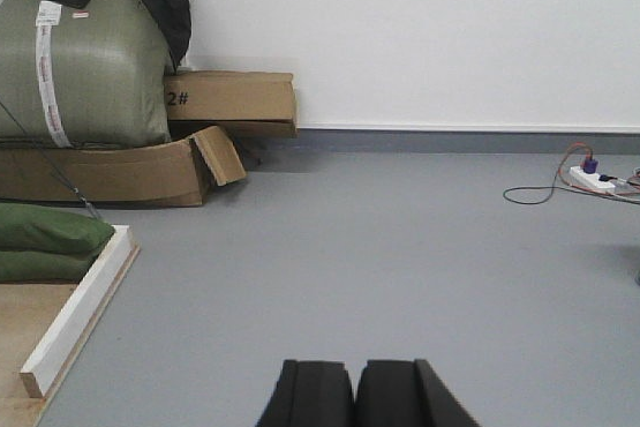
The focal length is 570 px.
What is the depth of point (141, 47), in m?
1.99
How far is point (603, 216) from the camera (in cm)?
213.8
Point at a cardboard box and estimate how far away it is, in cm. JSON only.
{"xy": [254, 104], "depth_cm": 221.5}
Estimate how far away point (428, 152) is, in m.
2.64
